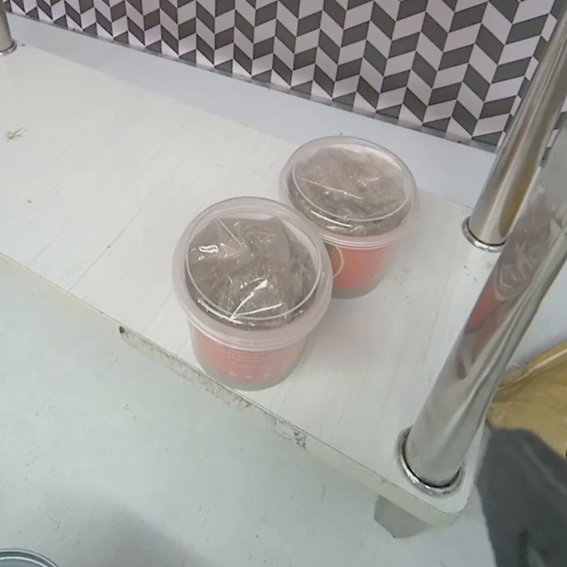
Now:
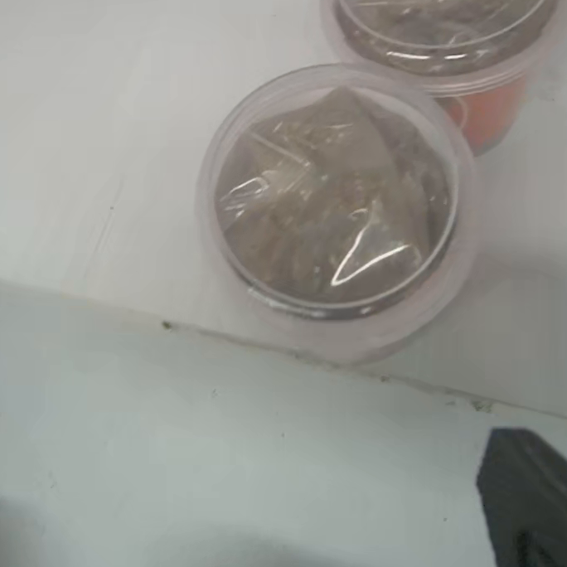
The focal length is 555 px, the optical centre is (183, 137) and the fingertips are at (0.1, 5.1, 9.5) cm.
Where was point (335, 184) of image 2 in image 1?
[256, 263]
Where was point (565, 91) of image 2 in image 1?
[409, 282]
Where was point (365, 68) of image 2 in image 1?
[293, 212]
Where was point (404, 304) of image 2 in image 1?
[272, 329]
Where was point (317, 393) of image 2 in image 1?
[202, 428]
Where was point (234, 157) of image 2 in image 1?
[206, 229]
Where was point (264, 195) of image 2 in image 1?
[216, 255]
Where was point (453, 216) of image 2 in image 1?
[310, 298]
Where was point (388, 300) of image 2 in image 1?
[263, 324]
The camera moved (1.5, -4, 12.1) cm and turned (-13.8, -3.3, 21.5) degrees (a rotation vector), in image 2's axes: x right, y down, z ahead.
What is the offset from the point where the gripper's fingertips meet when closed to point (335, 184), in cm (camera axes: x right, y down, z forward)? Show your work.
In image 1: (256, 263)
Lens distortion: small, but non-square pixels can throw off triangulation
Depth ≈ 15.9 cm
Right of the camera ≈ 4.3 cm
Down from the camera ≈ 1.2 cm
From the fingertips = (right, down, depth) - fingertips = (4.3, 1.2, 15.9) - (0.1, 5.1, 9.5) = (4.2, -3.9, 6.4) cm
Would the fingertips close on that exact spot? no
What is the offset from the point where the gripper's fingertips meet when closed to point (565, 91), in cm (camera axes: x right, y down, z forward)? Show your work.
In image 1: (409, 282)
Lens distortion: small
Without the rotation = (409, 282) rotated by (13.8, 3.3, -21.5) degrees = (456, 51)
Disparity in x = 456 - 565 = -109 px
Pixels from centre = 456 - 183 = 273 px
Depth = (focal length * move right - pixels from centre * move ahead) / disparity = (555 * 1.5 - 273 * 12.1) / (-109) = (832.5 - 3303.3) / (-109) = -2470.8 / (-109) = 22.7 cm
Right of the camera = (x - centre x) * depth / focal length = (565 - 183) * 22.7 / 555 = 15.6 cm
Down from the camera = (y - centre y) * depth / focal length = (91 - 137) * 22.7 / 555 = -1.9 cm
From the fingertips = (right, down, depth) - fingertips = (15.6, -1.9, 22.7) - (0.1, 5.1, 9.5) = (15.5, -7.0, 13.2) cm
Would the fingertips close on that exact spot? no
